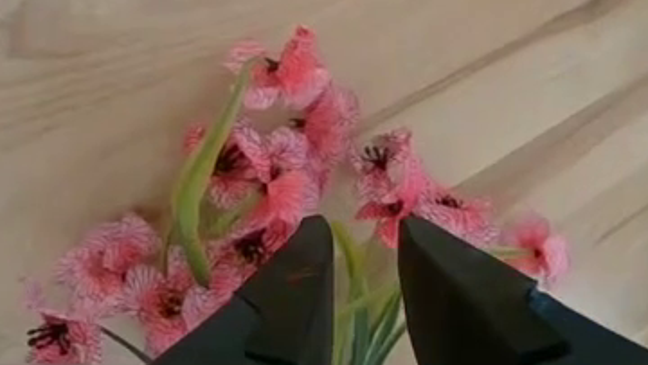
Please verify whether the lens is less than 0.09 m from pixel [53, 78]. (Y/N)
N
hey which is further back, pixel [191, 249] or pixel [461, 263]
I think pixel [191, 249].
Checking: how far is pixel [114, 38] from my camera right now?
I'd estimate 0.185 m.
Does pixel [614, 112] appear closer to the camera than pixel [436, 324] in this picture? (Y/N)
N
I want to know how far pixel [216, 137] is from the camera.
Maybe 0.164 m.
